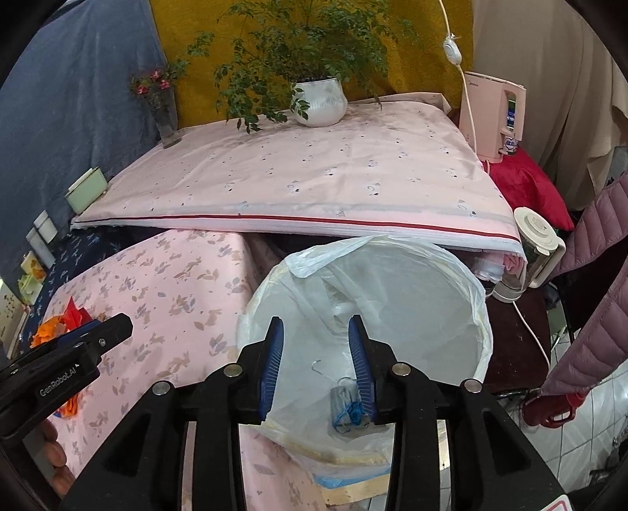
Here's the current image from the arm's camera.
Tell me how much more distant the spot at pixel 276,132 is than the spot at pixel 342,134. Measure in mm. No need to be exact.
about 87mm
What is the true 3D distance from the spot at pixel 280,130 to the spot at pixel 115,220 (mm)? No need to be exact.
about 531mm
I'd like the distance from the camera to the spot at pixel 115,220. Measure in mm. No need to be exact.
about 476mm
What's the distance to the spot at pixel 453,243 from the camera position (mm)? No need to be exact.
about 266mm
